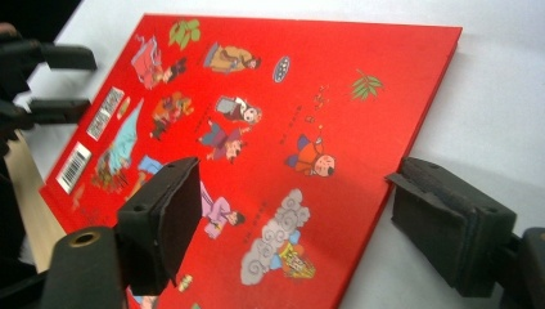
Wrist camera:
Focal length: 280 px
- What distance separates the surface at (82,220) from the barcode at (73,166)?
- 0.054 meters
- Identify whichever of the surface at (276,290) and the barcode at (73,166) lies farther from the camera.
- the barcode at (73,166)
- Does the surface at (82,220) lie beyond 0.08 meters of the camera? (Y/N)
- Y
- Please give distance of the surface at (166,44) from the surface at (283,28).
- 0.104 meters
